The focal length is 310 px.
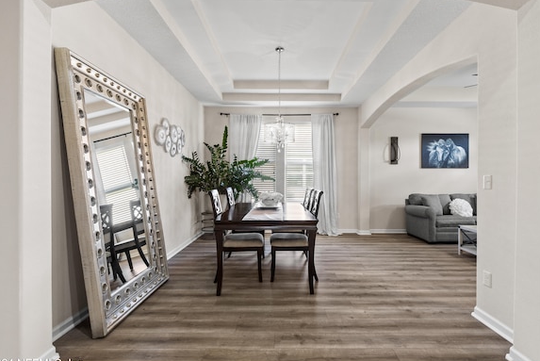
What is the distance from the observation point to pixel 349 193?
6.45 metres

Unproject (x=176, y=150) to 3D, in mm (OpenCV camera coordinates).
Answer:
(-1407, -457, 4811)

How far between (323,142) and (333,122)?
1.55ft

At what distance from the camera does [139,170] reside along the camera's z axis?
3298 mm

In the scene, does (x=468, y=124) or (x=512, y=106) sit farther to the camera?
(x=468, y=124)

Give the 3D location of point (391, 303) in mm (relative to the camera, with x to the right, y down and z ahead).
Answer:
(1122, 1137, 2859)

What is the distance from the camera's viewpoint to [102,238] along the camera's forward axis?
2443 millimetres

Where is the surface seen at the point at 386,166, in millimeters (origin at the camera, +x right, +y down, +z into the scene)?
(2452, -297, 6503)

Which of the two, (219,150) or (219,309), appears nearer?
(219,309)

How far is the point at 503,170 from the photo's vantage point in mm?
2282

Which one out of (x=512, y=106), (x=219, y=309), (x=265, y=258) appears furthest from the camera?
(x=265, y=258)

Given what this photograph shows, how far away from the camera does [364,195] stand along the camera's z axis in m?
6.28

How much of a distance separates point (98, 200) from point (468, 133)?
679 centimetres

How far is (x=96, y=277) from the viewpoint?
2299mm

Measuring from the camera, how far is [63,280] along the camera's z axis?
238 centimetres

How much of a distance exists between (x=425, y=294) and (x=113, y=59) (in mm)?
3786

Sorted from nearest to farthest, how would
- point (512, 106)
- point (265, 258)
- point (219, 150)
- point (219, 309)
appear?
point (512, 106), point (219, 309), point (265, 258), point (219, 150)

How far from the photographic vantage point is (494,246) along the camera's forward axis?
7.81 ft

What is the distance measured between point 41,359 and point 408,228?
5.90 m

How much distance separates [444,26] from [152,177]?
3.41 meters

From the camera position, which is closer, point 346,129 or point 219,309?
point 219,309

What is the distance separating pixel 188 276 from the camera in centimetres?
366

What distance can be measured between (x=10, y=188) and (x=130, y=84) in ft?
6.11
